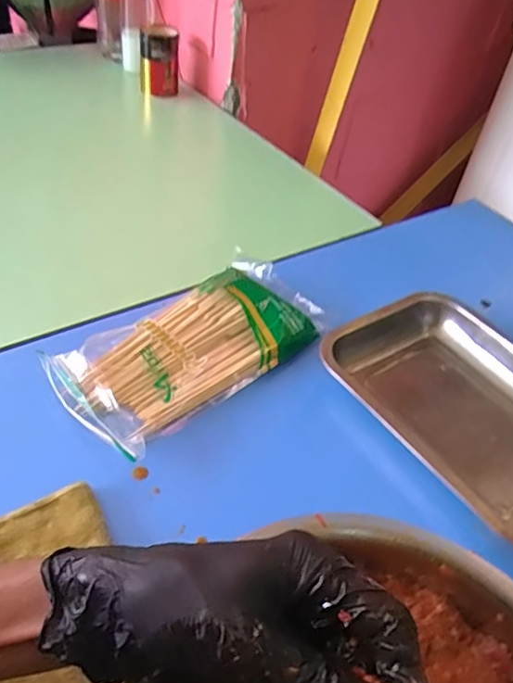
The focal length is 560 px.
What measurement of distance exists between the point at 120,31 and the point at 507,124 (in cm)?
79.5

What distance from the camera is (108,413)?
46.8cm

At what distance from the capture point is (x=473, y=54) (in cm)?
122.5

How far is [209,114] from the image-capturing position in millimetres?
1059

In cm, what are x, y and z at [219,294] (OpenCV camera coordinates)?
(-3.8, -4.8, 56.6)

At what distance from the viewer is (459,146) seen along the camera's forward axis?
1357 mm

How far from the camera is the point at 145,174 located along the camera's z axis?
1320mm

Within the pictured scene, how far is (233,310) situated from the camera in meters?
0.559

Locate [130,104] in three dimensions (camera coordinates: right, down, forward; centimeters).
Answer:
(-26.6, -49.9, 117.3)

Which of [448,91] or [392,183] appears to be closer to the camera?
[448,91]

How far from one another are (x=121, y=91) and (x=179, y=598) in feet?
3.767

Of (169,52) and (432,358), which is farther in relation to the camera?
(169,52)

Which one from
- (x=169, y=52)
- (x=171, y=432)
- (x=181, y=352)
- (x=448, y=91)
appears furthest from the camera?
(x=448, y=91)

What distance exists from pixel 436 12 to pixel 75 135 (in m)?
0.816

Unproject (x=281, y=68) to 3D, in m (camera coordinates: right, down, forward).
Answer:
(0.043, -0.478, 0.986)

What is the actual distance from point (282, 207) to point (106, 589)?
1.139 metres

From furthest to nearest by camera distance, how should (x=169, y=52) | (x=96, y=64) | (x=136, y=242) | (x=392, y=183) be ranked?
(x=136, y=242)
(x=392, y=183)
(x=96, y=64)
(x=169, y=52)

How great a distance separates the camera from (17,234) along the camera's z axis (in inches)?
60.76

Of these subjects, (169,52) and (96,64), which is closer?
(169,52)

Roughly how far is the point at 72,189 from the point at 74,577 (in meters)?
1.363

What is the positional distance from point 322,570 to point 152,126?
106.9 cm

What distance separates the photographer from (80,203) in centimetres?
149.5

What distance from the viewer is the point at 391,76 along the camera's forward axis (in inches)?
45.37
